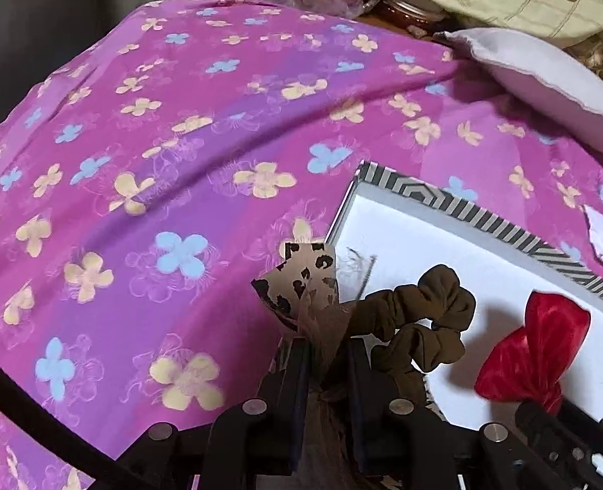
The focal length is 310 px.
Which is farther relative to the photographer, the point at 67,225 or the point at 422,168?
the point at 422,168

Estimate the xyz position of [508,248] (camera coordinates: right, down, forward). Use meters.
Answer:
(0.156, 0.000, 0.197)

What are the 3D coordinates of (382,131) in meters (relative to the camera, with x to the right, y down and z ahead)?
(0.074, -0.109, 0.271)

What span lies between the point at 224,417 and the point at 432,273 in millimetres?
101

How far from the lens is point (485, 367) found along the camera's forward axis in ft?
0.424

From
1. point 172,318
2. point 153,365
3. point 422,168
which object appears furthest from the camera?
point 422,168

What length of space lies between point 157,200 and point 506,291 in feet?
0.876

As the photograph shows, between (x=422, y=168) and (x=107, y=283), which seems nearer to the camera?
(x=107, y=283)

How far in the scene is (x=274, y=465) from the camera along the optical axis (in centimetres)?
6.0

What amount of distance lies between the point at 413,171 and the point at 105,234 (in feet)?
0.822

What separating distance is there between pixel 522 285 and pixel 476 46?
0.913ft

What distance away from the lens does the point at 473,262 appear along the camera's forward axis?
0.204 meters

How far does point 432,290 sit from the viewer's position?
0.395 feet

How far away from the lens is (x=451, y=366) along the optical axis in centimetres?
16.5

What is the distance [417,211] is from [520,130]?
0.261 meters

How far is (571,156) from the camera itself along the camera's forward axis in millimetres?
292

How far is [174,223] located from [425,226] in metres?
0.182

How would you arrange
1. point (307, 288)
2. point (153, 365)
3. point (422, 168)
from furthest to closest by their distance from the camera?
1. point (422, 168)
2. point (153, 365)
3. point (307, 288)

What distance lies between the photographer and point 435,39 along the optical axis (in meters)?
0.500

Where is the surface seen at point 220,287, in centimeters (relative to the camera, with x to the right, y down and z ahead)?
(-5.0, 2.5, 18.4)

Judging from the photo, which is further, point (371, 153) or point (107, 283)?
point (371, 153)

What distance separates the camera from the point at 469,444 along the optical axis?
0.190ft

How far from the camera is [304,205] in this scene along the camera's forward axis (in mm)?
219
